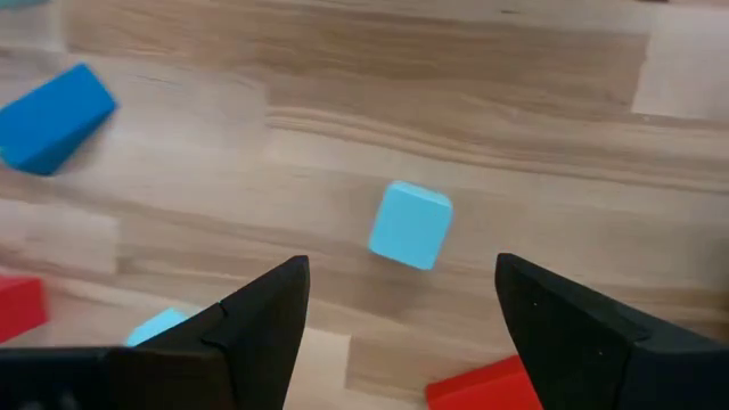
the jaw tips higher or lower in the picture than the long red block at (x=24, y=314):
higher
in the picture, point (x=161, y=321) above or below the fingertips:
below
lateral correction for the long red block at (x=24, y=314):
218 mm to the left
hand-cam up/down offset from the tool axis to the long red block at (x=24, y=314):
82 mm down
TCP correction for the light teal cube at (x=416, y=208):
8 mm to the right, 1 mm up
